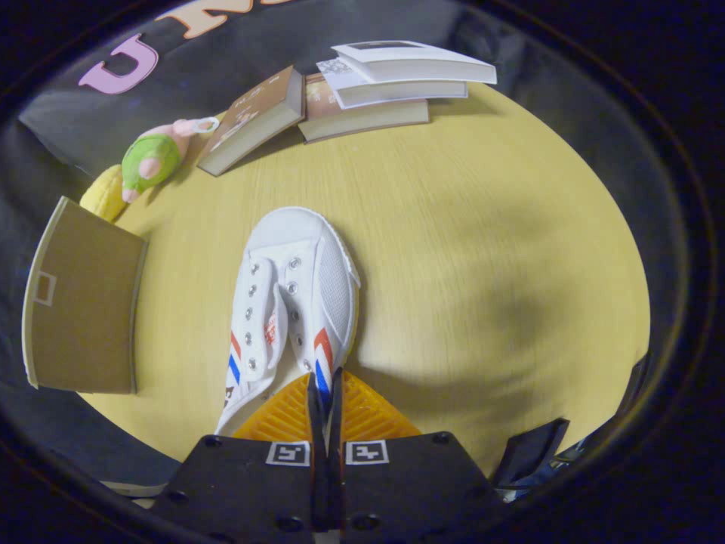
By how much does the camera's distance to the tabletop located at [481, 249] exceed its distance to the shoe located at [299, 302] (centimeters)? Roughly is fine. 4
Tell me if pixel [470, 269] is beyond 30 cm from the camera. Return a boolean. False
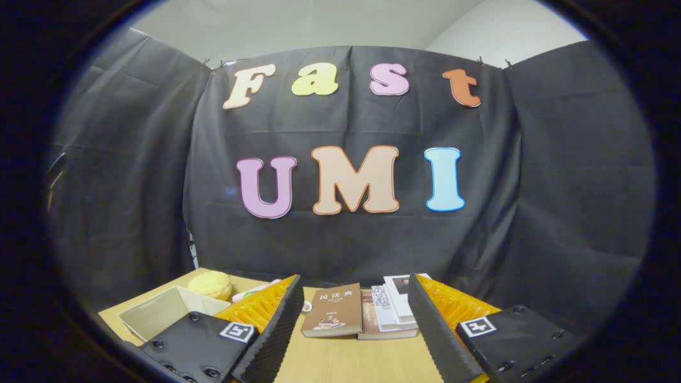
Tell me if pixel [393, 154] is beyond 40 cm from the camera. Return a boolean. True
